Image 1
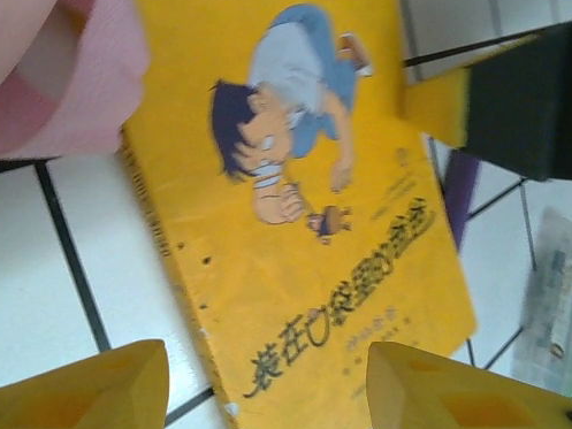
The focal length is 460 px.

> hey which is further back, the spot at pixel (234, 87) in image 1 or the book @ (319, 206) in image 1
book @ (319, 206) in image 1
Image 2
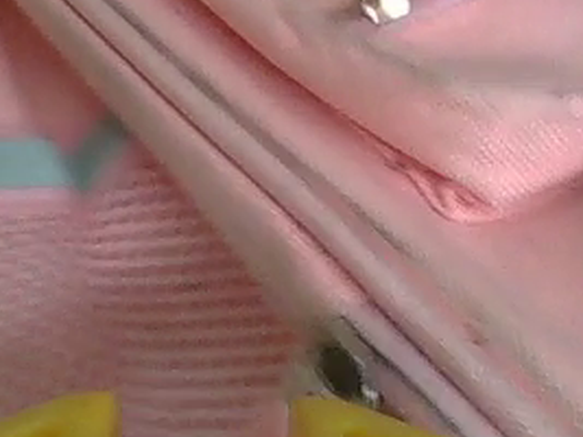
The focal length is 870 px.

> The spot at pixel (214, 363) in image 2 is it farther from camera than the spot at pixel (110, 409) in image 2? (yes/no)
Yes.
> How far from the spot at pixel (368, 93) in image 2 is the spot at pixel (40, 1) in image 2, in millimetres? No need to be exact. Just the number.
61
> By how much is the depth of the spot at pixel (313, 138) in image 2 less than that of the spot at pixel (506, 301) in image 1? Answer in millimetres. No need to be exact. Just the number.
187
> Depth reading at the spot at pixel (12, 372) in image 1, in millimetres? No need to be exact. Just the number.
129
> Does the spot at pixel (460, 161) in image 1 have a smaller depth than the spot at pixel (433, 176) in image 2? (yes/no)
No.
